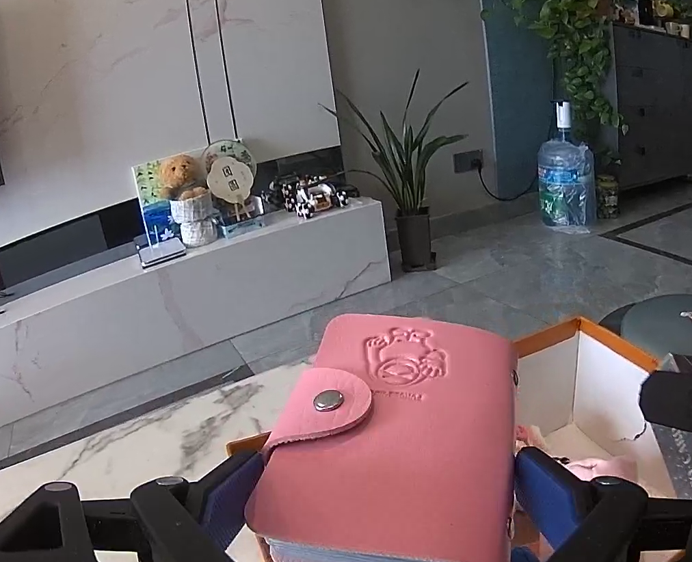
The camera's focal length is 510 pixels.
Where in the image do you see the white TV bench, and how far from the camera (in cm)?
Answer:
x=116, y=302, 144 centimetres
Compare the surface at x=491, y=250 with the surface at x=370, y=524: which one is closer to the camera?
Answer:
the surface at x=370, y=524
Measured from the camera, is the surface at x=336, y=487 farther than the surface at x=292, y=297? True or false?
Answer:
false
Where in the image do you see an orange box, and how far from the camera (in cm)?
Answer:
x=602, y=336, 37 centimetres
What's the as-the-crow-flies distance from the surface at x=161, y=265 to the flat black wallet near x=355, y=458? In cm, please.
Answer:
I don't see the flat black wallet anywhere in the frame.
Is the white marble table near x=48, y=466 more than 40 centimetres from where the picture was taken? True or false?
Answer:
true
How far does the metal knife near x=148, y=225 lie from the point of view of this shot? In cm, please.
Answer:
This photo doesn't show any metal knife.
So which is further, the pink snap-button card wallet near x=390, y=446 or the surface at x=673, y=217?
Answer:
the surface at x=673, y=217
